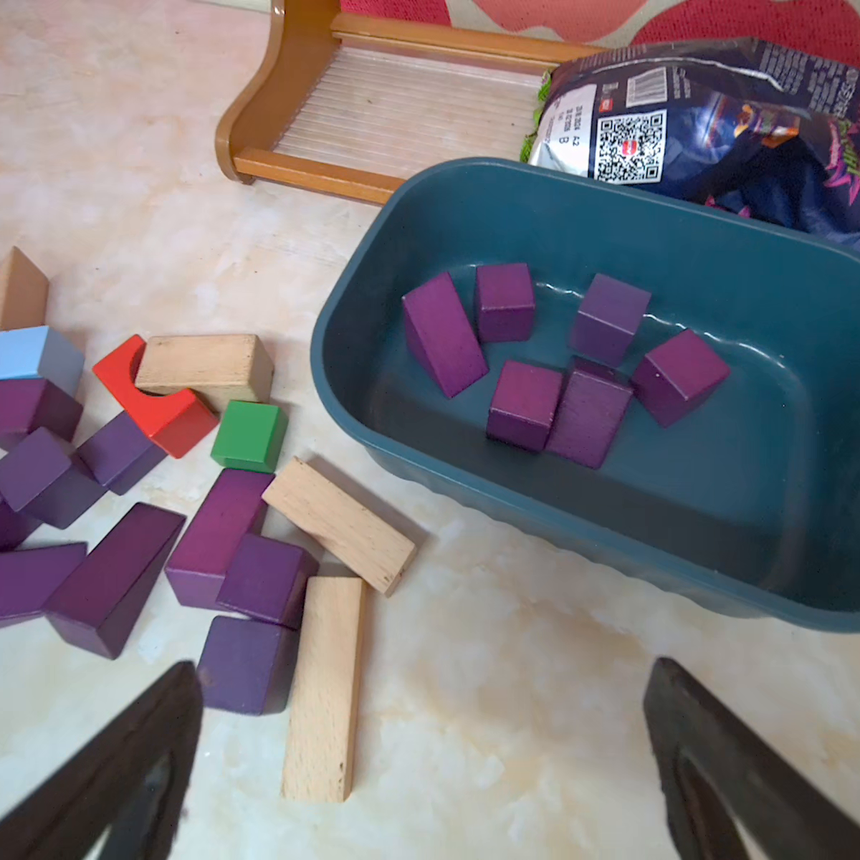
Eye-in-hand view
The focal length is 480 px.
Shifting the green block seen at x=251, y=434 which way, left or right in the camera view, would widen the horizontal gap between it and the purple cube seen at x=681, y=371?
left

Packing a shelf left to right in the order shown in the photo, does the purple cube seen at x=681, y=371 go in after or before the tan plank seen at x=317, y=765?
after

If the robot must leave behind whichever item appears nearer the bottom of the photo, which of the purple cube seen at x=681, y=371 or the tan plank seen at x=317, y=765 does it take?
the purple cube

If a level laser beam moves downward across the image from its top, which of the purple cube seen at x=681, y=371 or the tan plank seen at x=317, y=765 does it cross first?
the purple cube

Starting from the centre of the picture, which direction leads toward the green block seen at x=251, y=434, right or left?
left

